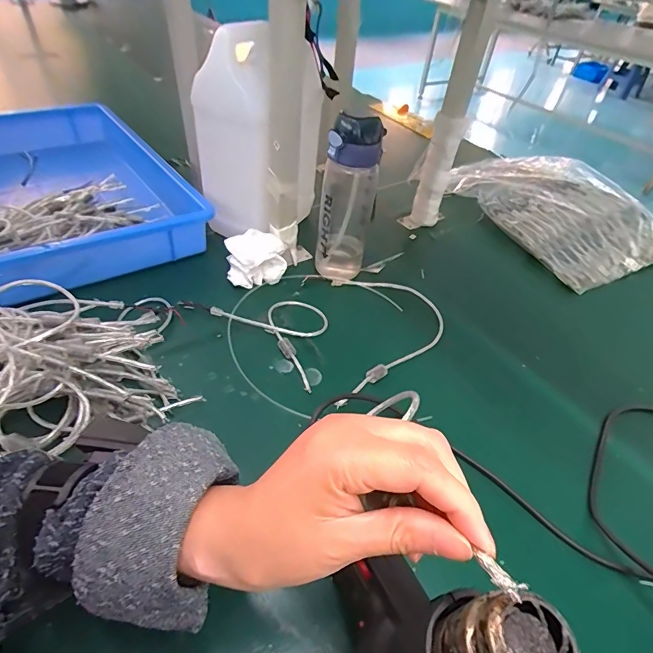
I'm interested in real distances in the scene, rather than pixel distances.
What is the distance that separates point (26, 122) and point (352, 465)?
88.6 centimetres

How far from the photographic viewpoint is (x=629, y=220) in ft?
2.48

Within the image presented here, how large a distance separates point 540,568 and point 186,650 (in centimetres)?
30.3

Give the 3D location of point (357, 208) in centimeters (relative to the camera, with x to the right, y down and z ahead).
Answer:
(4.5, -17.1, 58.0)

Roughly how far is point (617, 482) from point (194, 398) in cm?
53.1

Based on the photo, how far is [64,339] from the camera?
38.7 cm

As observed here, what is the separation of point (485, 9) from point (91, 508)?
2.362 ft

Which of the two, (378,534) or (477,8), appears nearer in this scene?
(378,534)

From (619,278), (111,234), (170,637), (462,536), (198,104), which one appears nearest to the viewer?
(462,536)

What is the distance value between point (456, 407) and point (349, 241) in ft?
0.96

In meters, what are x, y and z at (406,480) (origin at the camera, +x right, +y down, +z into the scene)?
(0.032, 0.061, 0.157)

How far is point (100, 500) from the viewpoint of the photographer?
199mm

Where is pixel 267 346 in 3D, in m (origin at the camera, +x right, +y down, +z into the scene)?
(-0.076, 0.026, 0.509)

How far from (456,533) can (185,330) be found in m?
0.43

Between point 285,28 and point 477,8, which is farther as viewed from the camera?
point 477,8

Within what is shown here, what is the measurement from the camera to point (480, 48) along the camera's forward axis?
588mm

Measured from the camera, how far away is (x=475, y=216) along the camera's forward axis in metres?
0.81

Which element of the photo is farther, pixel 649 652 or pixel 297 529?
pixel 649 652

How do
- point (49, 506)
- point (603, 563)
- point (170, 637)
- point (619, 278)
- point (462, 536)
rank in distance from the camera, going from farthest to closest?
point (619, 278) > point (603, 563) > point (170, 637) > point (49, 506) > point (462, 536)

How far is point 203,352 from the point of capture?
498 mm

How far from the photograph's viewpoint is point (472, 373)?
583 mm

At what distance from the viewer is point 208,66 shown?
1.697 ft

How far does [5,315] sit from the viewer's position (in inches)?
15.82
